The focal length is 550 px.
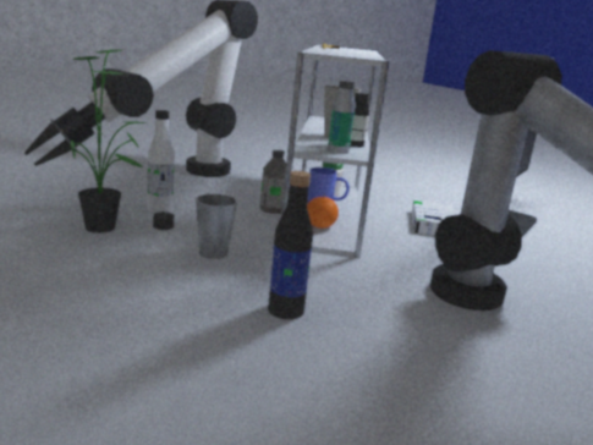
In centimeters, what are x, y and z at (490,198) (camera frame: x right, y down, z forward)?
(32.4, -4.0, 92.5)

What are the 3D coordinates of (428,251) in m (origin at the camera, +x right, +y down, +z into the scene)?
(0.288, 0.062, 1.212)

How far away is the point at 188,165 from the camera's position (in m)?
1.597

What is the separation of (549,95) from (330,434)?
0.592 m

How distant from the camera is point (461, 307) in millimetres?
970

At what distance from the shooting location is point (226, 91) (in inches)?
61.21

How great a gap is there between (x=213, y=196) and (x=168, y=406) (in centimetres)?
50.4

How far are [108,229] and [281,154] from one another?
43.7 cm

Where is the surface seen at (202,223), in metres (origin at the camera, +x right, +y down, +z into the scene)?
(-0.177, 0.001, 1.030)

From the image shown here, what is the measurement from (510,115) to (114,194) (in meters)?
0.761

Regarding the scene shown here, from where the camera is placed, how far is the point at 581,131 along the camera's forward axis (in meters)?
0.821

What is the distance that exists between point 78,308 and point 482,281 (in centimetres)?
67.4

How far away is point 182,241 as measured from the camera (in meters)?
1.123

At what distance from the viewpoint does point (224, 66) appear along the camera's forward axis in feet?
5.015

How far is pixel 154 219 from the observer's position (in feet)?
3.832

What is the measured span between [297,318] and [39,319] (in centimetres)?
38.4

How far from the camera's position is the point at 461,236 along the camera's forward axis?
3.115ft

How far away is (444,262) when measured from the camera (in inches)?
39.02
